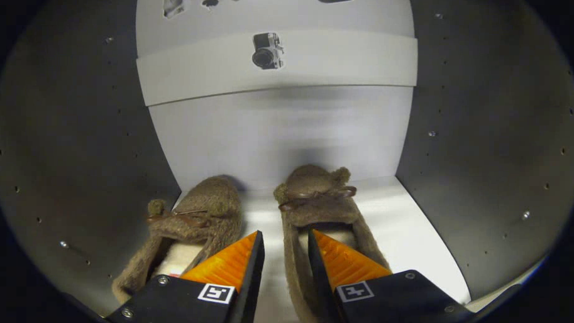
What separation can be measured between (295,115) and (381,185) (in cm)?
17.6

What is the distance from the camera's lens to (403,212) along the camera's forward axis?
0.228m

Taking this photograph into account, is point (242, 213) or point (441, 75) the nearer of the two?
point (441, 75)

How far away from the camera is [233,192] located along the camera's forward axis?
22.4 centimetres

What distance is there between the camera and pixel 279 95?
8.31 inches

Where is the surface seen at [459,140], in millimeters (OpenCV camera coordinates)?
(167, -19, 145)

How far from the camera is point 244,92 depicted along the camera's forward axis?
0.679ft

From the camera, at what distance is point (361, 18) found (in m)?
0.160

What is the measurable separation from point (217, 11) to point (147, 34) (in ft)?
0.302

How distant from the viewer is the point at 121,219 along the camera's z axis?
0.149 m

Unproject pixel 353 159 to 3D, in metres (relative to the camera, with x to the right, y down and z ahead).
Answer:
(0.089, -0.003, 0.266)

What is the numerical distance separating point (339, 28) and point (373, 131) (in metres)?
0.148

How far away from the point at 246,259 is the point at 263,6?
0.253 metres

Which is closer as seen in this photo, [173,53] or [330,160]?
[173,53]

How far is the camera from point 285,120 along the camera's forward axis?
9.00 inches

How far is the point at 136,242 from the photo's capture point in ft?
0.532
